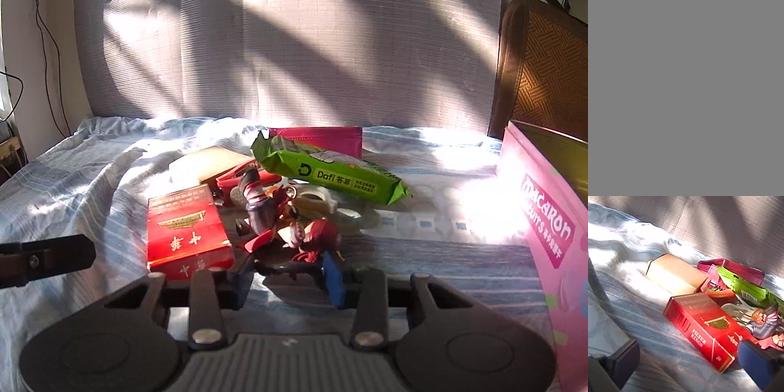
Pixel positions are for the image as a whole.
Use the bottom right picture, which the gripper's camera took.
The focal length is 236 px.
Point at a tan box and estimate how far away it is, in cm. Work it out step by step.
Pixel: (674, 273)
Edges: (651, 261), (698, 289)
Size in the image = sqrt((698 - 651)**2 + (289 - 261)**2) = 55 px
True size ~ 6.8 cm
Distance = focal length * true size / size in the image = 236 * 6.8 / 55 = 29.2 cm
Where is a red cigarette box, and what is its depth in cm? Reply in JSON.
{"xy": [702, 325], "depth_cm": 21.8}
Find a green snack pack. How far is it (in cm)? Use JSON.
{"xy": [753, 293], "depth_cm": 29.1}
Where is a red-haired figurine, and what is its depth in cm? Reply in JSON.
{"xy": [765, 322], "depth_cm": 25.8}
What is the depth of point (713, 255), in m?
0.482
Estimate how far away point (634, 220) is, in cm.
41.1
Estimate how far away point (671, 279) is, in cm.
28.3
